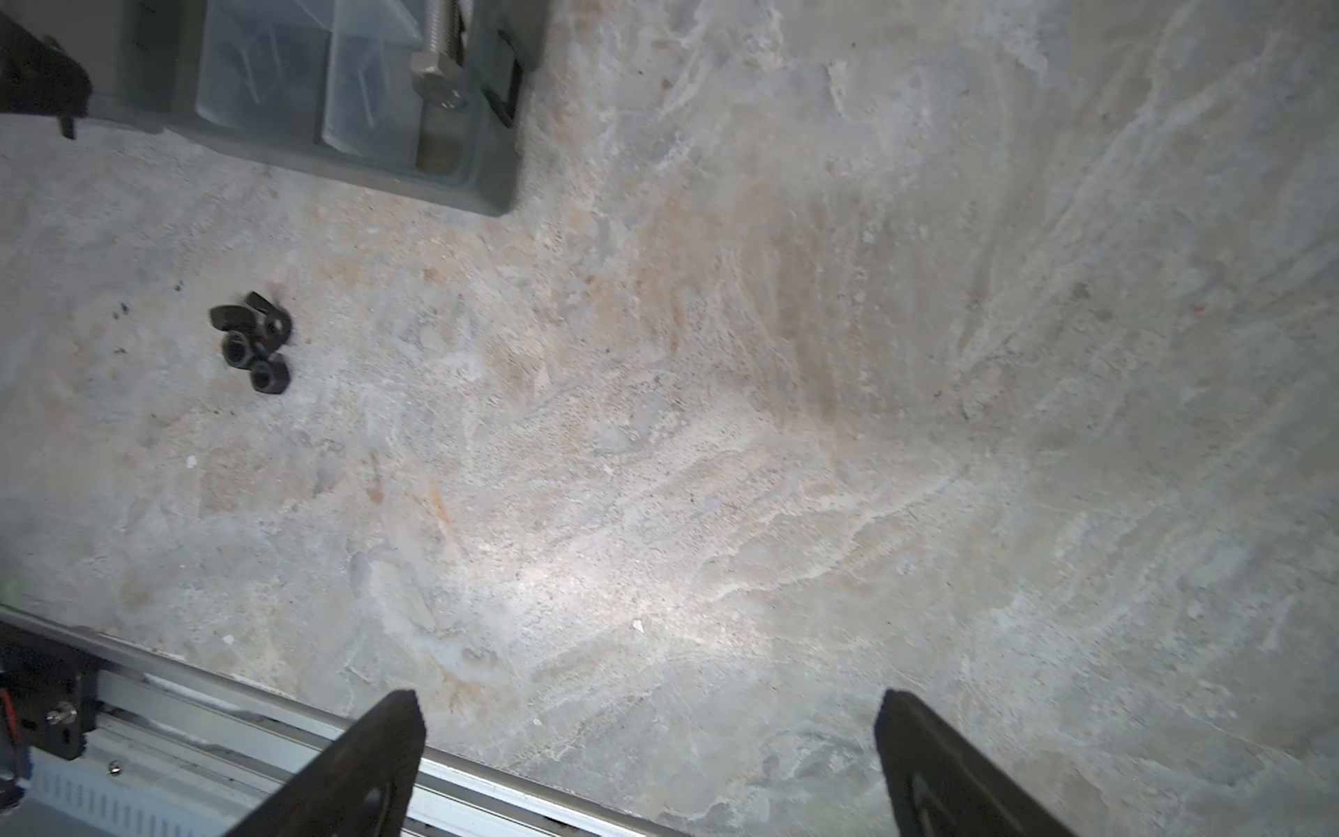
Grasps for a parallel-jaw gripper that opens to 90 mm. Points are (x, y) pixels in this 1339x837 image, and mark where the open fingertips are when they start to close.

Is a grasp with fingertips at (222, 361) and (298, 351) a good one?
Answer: Yes

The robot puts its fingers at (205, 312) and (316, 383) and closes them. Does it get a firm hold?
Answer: Yes

